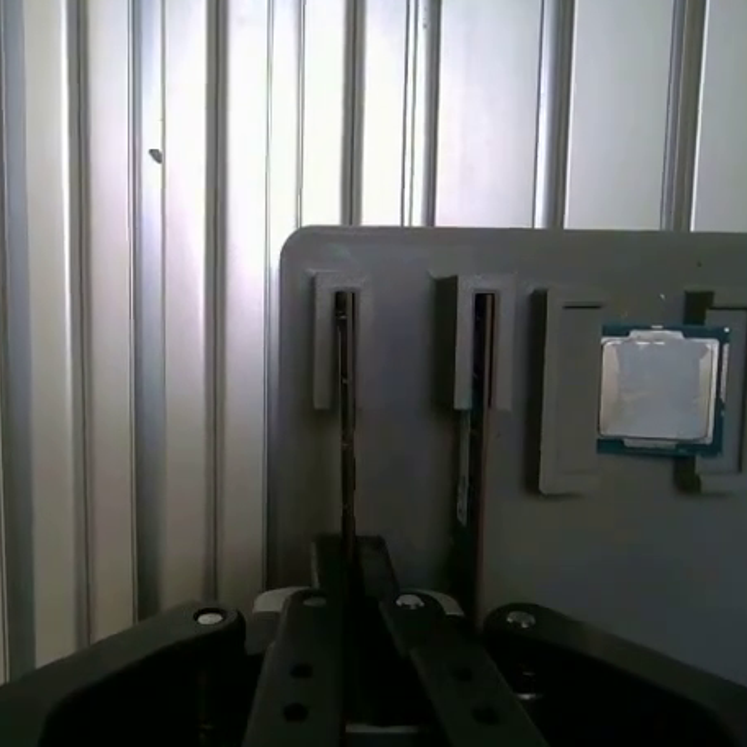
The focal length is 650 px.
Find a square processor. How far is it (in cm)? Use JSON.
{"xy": [662, 405], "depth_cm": 18.1}
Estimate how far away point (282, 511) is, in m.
0.189
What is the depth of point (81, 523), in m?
0.195
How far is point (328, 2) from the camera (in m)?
0.183
